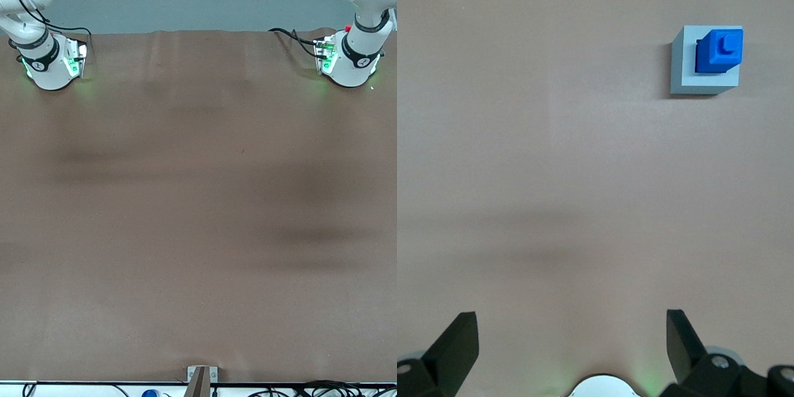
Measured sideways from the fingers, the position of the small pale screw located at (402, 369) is 0.047 m left.
